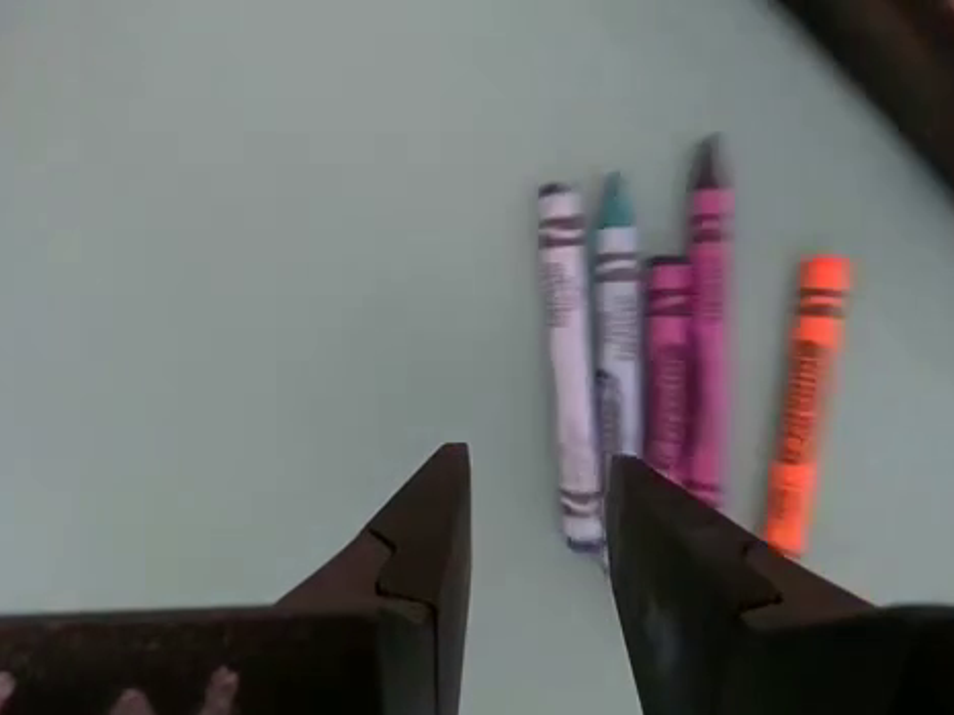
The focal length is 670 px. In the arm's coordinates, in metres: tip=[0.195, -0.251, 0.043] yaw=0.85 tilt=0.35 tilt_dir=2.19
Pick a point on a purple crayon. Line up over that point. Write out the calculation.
Purple crayon: at (711, 191)
Spot straight below the gripper: (517, 450)
Offset right in the picture ≈ 0.042 m
Offset up in the picture ≈ 0.057 m
Picture right, in the arm's axes = (cos(yaw), sin(yaw)) = (cos(0.85), sin(0.85)) = (0.660, 0.751)
Picture up, in the arm's axes = (-sin(yaw), cos(yaw)) = (-0.751, 0.660)
Move = offset right · picture right + offset up · picture up = 0.042 · (0.660, 0.751) + 0.057 · (-0.751, 0.660) = (-0.015, 0.069) m
Goal = tip + move = (0.195, -0.251) + (-0.015, 0.069) = (0.180, -0.182) m
Distance to move = √((-0.015)² + 0.069²) = 0.071 m
Lined up to begin with (within 0.02 m)? 0.071 ≥ 0.02, so no
